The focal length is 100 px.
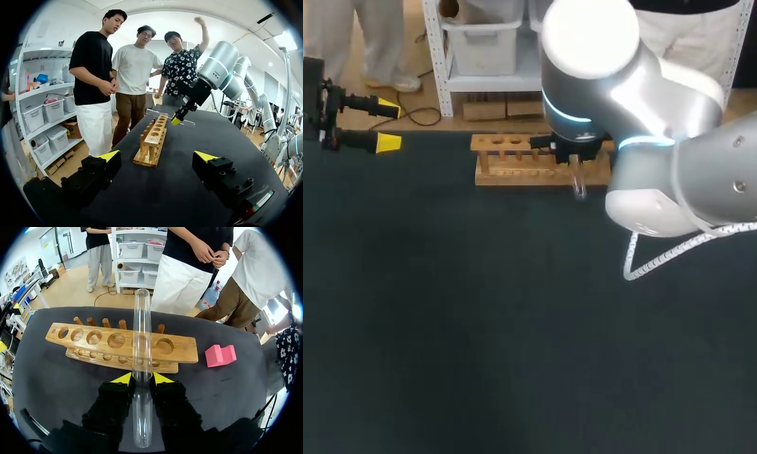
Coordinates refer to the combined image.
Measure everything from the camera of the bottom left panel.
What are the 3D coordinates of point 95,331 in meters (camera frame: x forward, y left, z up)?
(0.123, 0.067, 0.007)

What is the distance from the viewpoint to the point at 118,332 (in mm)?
122

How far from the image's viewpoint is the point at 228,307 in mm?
545

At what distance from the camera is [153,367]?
175 mm

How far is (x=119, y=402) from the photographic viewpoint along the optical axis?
0.061 metres

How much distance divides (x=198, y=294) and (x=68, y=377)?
773 mm

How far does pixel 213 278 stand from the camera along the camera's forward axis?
3.676 ft

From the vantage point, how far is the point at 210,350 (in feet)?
0.622

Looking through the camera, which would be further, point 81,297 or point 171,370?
point 81,297

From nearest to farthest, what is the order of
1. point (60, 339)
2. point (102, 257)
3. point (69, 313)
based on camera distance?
point (60, 339), point (69, 313), point (102, 257)

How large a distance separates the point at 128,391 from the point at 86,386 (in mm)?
140

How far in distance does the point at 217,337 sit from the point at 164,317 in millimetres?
169

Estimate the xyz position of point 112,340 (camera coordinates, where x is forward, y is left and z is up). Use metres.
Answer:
(0.121, 0.041, -0.004)

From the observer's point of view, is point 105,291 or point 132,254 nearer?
point 132,254

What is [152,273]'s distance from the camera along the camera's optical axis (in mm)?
1114

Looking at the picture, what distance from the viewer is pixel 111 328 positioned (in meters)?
0.124

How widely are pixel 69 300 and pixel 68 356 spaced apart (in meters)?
1.855
